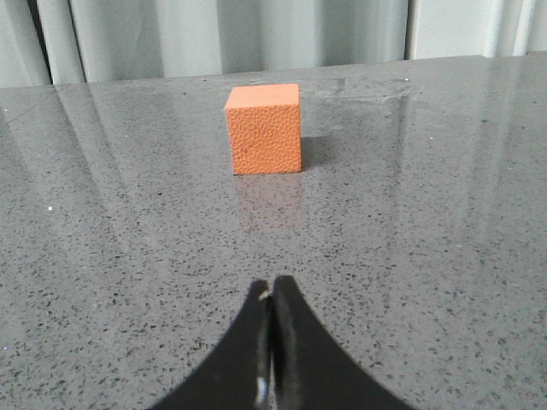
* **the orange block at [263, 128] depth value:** 0.338 metres
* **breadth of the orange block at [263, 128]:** 0.059 metres
